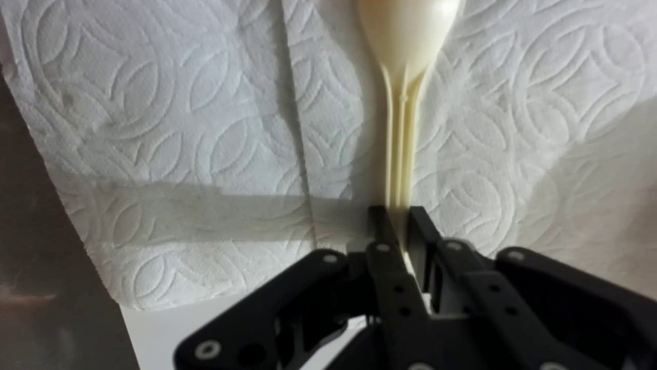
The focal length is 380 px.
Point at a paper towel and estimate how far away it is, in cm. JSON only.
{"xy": [149, 81], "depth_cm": 14.5}
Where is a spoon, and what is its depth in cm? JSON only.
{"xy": [407, 24], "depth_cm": 13.3}
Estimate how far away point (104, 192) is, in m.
0.162
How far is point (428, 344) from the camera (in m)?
0.076
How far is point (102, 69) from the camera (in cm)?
14.3
